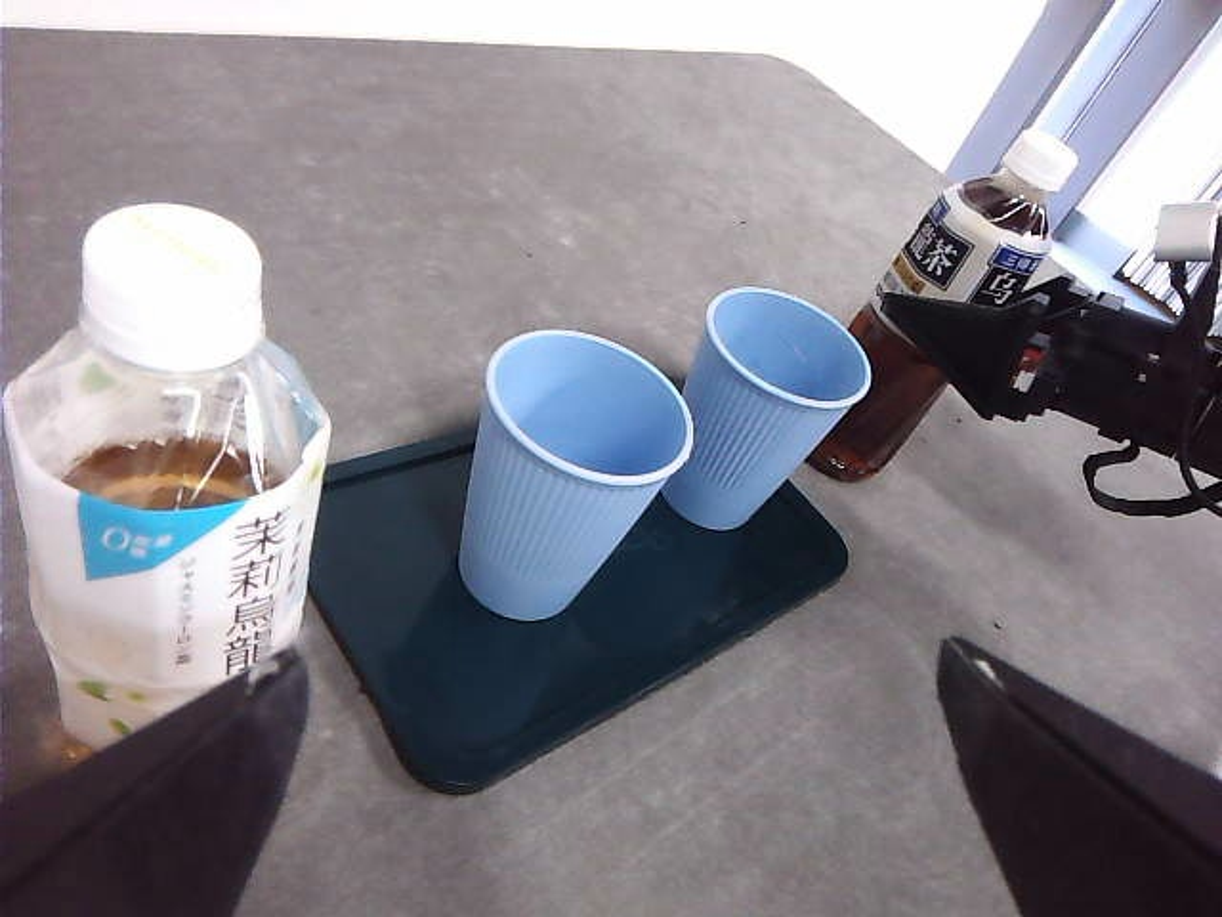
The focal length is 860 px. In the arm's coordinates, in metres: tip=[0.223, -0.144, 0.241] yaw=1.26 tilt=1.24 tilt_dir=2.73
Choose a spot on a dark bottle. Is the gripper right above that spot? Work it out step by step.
Dark bottle: pixel (978, 247)
Spot straight below the gripper: below the picture
Offset right in the picture ≈ 0.183 m
Offset up in the picture ≈ 0.304 m
Picture right, in the arm's axes = (cos(yaw), sin(yaw)) = (cos(1.26), sin(1.26)) = (0.306, 0.952)
Picture up, in the arm's axes = (-sin(yaw), cos(yaw)) = (-0.952, 0.306)
Move = offset right * picture right + offset up * picture up = 0.183 * (0.306, 0.952) + 0.304 * (-0.952, 0.306) = (-0.233, 0.267) m
New position = tip + move = (0.223, -0.144) + (-0.233, 0.267) = (-0.010, 0.123) m
Distance to move = sqrt((-0.233)^2 + 0.267^2) = 0.354 m
Lined up (within 0.02 m)? 0.354 >= 0.02, so no
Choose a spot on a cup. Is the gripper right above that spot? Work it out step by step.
Cup: pixel (745, 409)
Spot straight below the gripper: below the picture
Offset right in the picture ≈ 0.089 m
Offset up in the picture ≈ 0.243 m
Picture right, in the arm's axes = (cos(yaw), sin(yaw)) = (cos(1.26), sin(1.26)) = (0.306, 0.952)
Picture up, in the arm's axes = (-sin(yaw), cos(yaw)) = (-0.952, 0.306)
Move = offset right * picture right + offset up * picture up = 0.089 * (0.306, 0.952) + 0.243 * (-0.952, 0.306) = (-0.204, 0.159) m
New position = tip + move = (0.223, -0.144) + (-0.204, 0.159) = (0.019, 0.015) m
Distance to move = sqrt((-0.204)^2 + 0.159^2) = 0.259 m
Lined up (within 0.02 m)? 0.259 >= 0.02, so no
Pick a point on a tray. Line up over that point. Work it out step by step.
Tray: pixel (478, 692)
Spot straight below the gripper: below the picture
Offset right in the picture ≈ -0.005 m
Offset up in the picture ≈ 0.133 m
Picture right, in the arm's axes = (cos(yaw), sin(yaw)) = (cos(1.26), sin(1.26)) = (0.306, 0.952)
Picture up, in the arm's axes = (-sin(yaw), cos(yaw)) = (-0.952, 0.306)
Move = offset right * picture right + offset up * picture up = -0.005 * (0.306, 0.952) + 0.133 * (-0.952, 0.306) = (-0.128, 0.036) m
New position = tip + move = (0.223, -0.144) + (-0.128, 0.036) = (0.095, -0.108) m
Distance to move = sqrt((-0.128)^2 + 0.036^2) = 0.133 m
Lined up before moving (within 0.02 m)? 0.133 >= 0.02, so no
